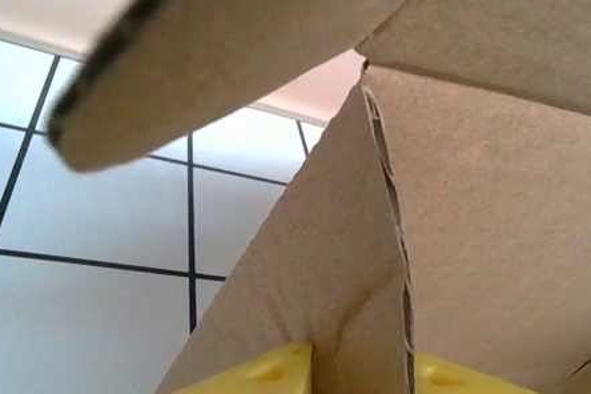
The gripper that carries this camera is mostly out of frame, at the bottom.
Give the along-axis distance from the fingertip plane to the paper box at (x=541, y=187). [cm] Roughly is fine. 6 centimetres
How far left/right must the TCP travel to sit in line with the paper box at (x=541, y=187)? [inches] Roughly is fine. 2 inches to the right
